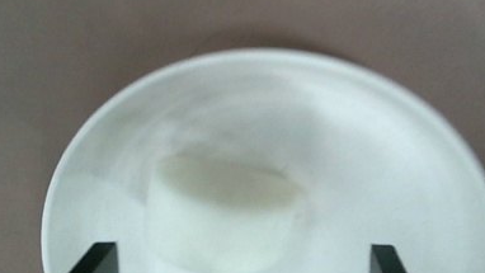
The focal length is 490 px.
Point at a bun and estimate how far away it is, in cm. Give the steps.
Location: (226, 215)
Endpoints: (147, 197), (289, 235)
Size in pixels = sqrt((289 - 147)^2 + (235 - 197)^2) = 147 px
True size ≈ 6.5 cm
Depth = focal length * true size / size in pixels = 490 * 6.5 / 147 = 21.7 cm
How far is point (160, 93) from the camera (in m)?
0.203
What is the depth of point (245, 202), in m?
0.208
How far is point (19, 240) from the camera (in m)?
0.238
